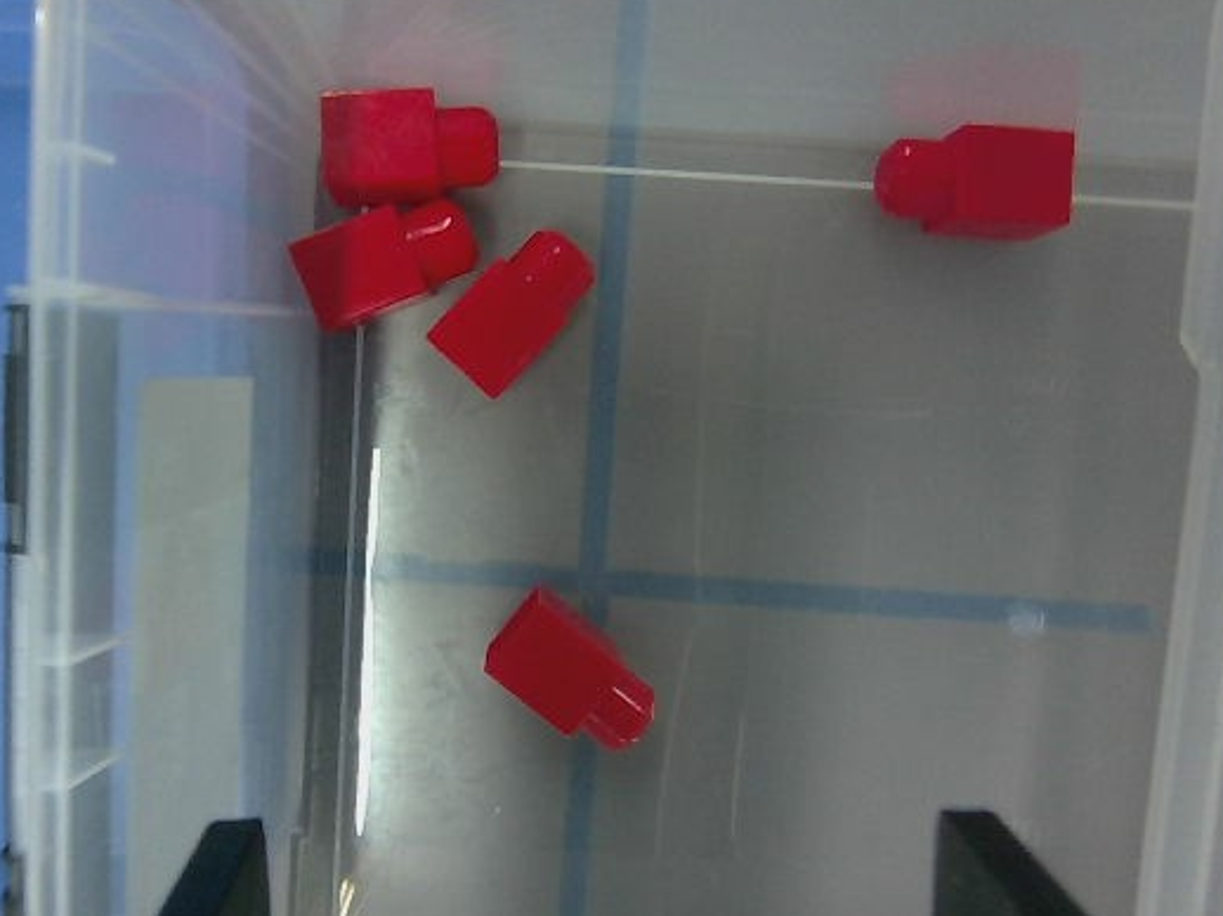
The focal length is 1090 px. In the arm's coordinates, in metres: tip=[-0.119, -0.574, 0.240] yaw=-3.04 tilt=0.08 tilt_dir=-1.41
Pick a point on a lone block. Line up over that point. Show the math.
Lone block: at (570, 666)
Where the gripper would land: (552, 580)
Offset right in the image ≈ 0.006 m
Offset up in the image ≈ -0.025 m
Image right, in the arm's axes = (cos(yaw), sin(yaw)) = (cos(-3.04), sin(-3.04)) = (-0.995, -0.101)
Image up, in the arm's axes = (-sin(yaw), cos(yaw)) = (0.101, -0.995)
Move = offset right · image right + offset up · image up = 0.006 · (-0.995, -0.101) + (-0.025) · (0.101, -0.995) = (-0.008, 0.024) m
New position = tip + move = (-0.119, -0.574) + (-0.008, 0.024) = (-0.127, -0.550) m
Distance to move = √((-0.008)² + 0.024²) = 0.025 m
Lined up before moving (within 0.02 m)? 0.025 ≥ 0.02, so no
